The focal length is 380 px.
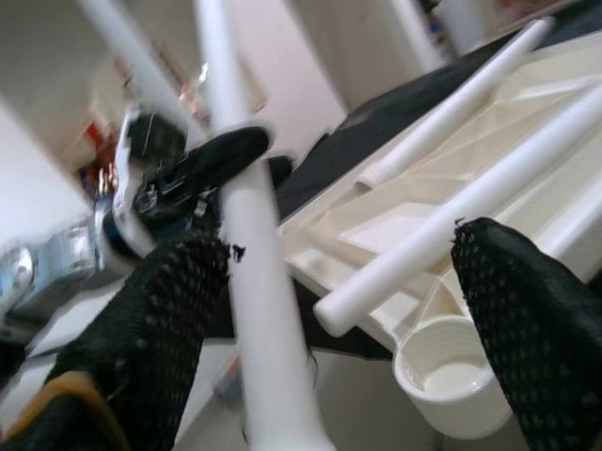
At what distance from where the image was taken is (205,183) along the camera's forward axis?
0.767 ft

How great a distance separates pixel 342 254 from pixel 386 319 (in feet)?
0.492

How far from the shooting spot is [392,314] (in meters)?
0.258

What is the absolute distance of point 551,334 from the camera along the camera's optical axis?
0.213 feet

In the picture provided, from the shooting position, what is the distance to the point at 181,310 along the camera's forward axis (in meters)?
0.076

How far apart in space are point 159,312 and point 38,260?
26.8 centimetres

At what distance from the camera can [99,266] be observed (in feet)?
0.899

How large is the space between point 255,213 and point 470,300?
148 millimetres

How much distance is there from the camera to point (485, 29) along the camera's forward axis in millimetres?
942

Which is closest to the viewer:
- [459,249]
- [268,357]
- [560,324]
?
[560,324]

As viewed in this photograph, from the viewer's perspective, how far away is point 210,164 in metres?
0.226

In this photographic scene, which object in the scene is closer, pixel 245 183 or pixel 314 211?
pixel 245 183

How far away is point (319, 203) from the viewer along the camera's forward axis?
55.4cm

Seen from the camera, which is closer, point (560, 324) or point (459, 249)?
point (560, 324)

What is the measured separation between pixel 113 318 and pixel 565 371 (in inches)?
3.00

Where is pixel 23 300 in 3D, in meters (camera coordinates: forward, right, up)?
(0.276, -0.201, -0.059)

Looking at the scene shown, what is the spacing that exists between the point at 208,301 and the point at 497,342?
0.064 meters

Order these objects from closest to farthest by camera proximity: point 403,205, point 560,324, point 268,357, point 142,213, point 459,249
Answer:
1. point 560,324
2. point 459,249
3. point 268,357
4. point 142,213
5. point 403,205

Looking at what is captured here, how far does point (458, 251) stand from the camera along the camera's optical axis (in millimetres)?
97

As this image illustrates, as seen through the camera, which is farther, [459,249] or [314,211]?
[314,211]

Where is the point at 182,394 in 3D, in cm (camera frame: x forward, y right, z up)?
(7.3, -2.3, -3.4)

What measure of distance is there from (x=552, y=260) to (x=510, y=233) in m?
0.012

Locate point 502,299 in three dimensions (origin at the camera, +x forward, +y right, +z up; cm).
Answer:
(7.8, 4.2, -1.6)
